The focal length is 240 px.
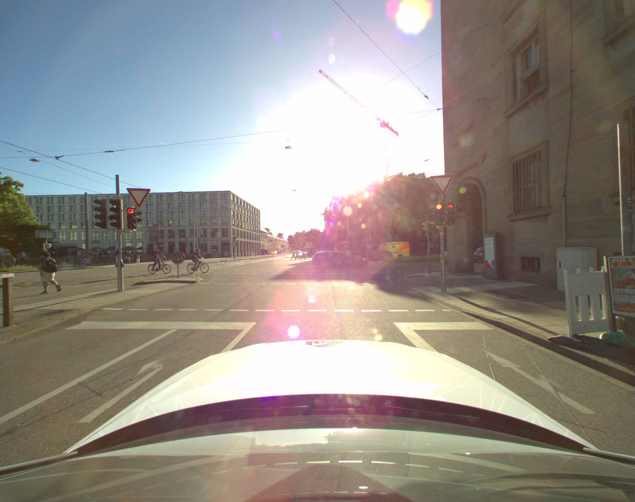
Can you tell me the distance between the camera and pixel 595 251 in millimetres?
6500

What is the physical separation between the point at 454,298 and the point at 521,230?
4431 mm

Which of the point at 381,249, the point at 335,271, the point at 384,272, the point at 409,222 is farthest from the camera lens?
the point at 409,222

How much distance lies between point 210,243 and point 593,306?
82993mm

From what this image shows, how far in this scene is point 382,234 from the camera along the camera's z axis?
155ft

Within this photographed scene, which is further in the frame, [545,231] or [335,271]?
[335,271]

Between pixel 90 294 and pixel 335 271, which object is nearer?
pixel 90 294

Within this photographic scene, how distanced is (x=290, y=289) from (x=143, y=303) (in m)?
4.79

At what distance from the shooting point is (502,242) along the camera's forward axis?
9908 mm

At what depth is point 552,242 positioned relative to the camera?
777cm

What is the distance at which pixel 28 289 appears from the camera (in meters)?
11.2

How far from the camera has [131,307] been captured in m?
6.68

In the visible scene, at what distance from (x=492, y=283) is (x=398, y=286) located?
135 inches

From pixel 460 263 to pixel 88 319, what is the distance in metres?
15.6

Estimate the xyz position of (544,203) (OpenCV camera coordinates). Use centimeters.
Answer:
(743, -152, 793)

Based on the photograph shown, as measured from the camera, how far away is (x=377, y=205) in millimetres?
43887

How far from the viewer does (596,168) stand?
6465mm

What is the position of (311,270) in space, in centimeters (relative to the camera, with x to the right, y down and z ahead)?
(-79, 161, 1872)

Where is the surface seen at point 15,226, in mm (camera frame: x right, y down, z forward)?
(-47659, -3533, 36941)

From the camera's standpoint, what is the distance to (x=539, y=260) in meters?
8.33

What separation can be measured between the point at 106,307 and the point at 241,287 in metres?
4.43

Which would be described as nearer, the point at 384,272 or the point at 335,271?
the point at 384,272

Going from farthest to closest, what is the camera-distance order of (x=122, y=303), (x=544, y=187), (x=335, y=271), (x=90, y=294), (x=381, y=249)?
(x=381, y=249)
(x=335, y=271)
(x=90, y=294)
(x=544, y=187)
(x=122, y=303)
